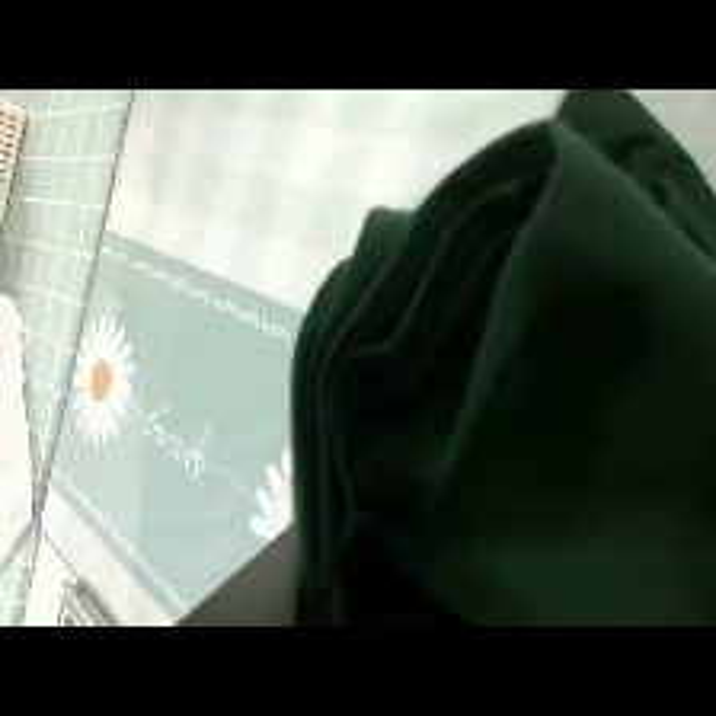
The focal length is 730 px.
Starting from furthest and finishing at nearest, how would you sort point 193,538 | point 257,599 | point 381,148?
1. point 193,538
2. point 381,148
3. point 257,599

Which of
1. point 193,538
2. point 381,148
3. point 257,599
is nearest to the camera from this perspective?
point 257,599

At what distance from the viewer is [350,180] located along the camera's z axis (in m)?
0.47

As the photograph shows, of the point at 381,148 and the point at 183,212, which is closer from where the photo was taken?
the point at 381,148

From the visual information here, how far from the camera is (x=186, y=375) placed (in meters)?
0.61

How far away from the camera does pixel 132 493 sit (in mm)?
667

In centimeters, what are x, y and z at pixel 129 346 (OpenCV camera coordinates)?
(-17.0, -4.8, 68.6)

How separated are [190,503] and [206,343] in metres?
0.13

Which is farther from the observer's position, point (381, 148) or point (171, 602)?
point (171, 602)

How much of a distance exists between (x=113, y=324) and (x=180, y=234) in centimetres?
13.7

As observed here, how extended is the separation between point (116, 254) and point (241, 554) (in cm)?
34.3

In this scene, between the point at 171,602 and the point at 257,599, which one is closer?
the point at 257,599

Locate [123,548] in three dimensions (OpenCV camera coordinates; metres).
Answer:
(-0.173, 0.139, 0.675)

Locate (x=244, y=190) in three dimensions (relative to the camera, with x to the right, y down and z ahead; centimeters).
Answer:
(-5.1, -15.8, 55.8)

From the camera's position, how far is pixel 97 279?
0.75 meters

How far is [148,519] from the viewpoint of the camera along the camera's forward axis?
2.109 ft

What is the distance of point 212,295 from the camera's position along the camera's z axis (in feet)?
1.91

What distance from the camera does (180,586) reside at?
1.956 feet

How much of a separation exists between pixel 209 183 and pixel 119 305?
0.17m

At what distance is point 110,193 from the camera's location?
0.74 m

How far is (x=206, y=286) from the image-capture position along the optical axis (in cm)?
59.1

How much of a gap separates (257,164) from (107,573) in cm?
40.4

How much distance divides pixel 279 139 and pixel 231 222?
0.08 m
